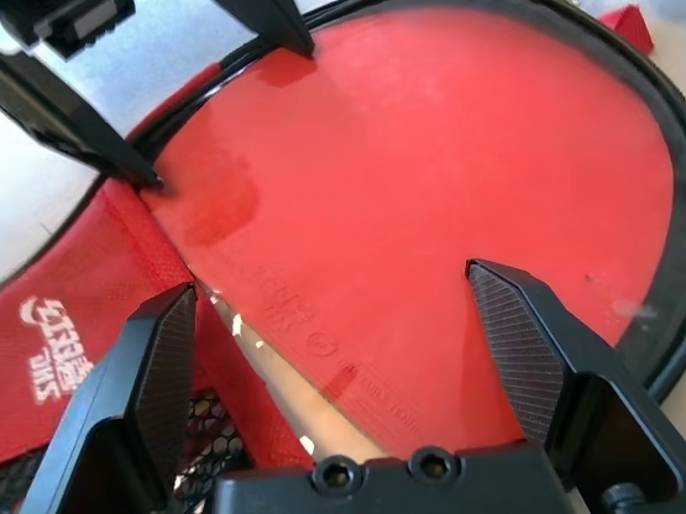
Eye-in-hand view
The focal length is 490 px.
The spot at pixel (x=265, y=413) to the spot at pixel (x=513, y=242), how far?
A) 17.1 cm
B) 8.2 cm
B)

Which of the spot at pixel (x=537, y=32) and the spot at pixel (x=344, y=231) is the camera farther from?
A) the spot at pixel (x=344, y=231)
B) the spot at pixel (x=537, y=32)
B)

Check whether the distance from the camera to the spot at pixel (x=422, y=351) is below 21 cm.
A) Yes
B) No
A)

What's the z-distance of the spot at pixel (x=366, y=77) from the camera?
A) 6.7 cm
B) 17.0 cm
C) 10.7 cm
B)

